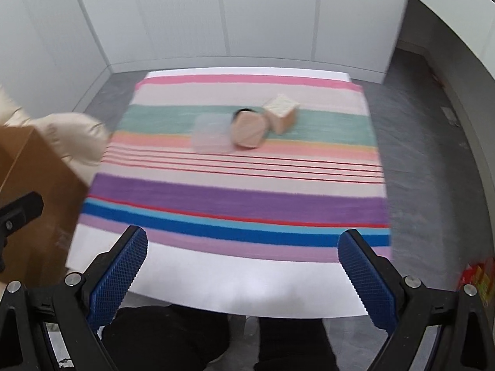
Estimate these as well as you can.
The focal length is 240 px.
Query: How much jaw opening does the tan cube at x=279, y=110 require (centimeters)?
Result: Roughly 6.3 cm.
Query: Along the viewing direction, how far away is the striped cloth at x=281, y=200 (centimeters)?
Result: About 37.9 cm.
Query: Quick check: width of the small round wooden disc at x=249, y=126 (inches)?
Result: That'd be about 2.5 in.
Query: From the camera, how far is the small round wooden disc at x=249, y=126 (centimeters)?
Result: Around 41.6 cm.
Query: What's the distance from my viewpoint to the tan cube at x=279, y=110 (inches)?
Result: 16.5 in or so.
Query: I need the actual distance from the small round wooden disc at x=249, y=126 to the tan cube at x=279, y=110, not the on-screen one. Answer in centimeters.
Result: It comes to 6.2 cm.
